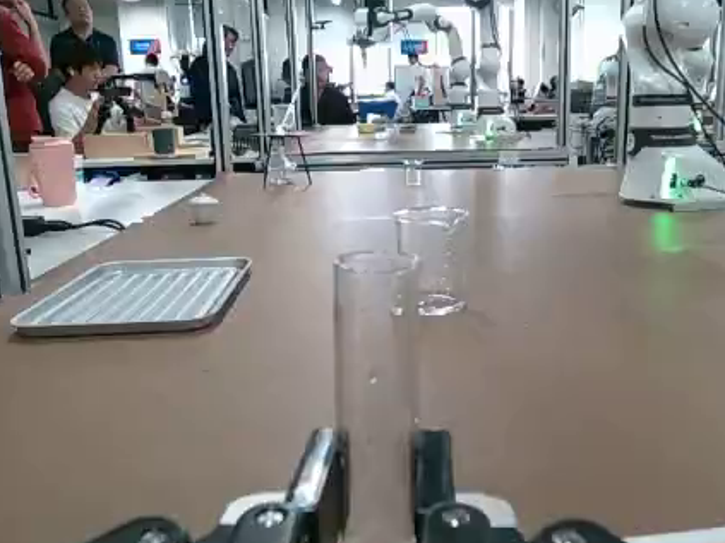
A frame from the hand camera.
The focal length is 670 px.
need distance the point at (549, 317) to the point at (708, 21)
[centimeters] Number only. -> 78.8
distance from the point at (569, 220) to the point at (29, 528) in centimeters? Number only. -> 93.7
Camera-to-point at (549, 317) range in centimeters? Number only. -> 63.9
I'd like to know which is nearer the camera: the point at (29, 528) or the point at (681, 141). -> point at (29, 528)
Please determine whether the point at (391, 442) is closer to the camera than the point at (708, 21). (Y/N) -> Y
Which lies at a shorter distance from the camera: the point at (461, 278) or the point at (569, 220)? -> point at (461, 278)
